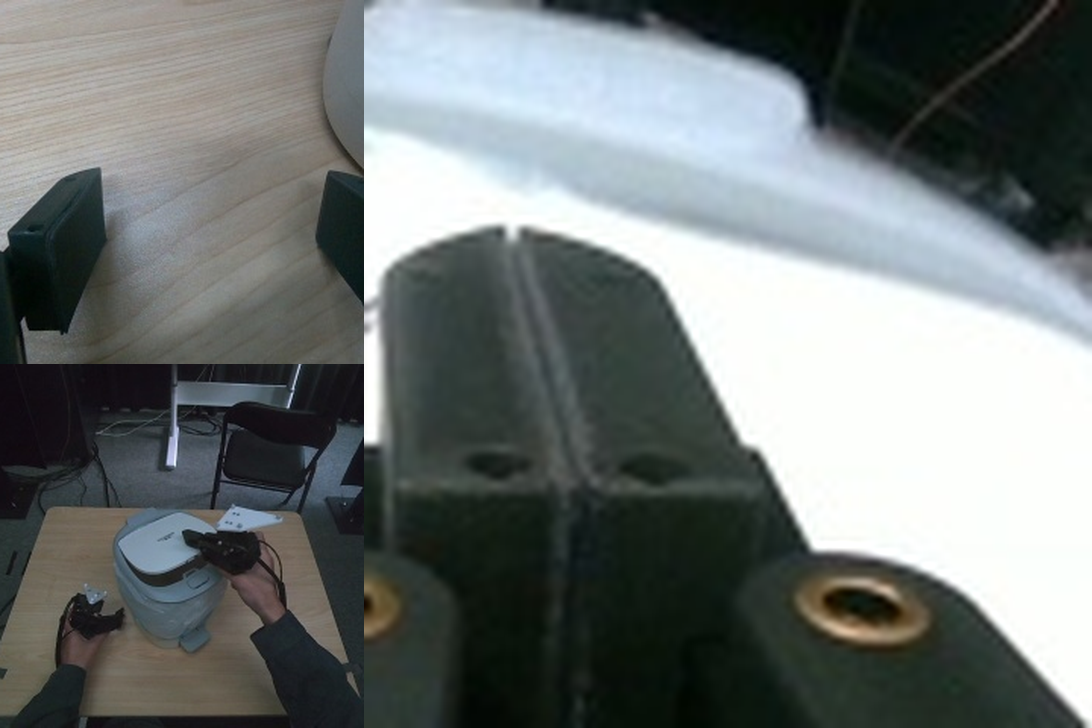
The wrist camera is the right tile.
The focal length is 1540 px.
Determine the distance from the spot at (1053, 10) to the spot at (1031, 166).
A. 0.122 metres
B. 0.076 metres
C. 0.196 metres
C
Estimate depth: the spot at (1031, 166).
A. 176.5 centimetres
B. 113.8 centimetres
A
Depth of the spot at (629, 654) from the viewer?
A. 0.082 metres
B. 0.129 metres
A
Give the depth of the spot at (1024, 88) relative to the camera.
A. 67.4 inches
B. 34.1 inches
A
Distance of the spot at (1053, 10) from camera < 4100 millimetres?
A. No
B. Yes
B
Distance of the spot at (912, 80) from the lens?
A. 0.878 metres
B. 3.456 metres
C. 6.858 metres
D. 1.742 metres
D
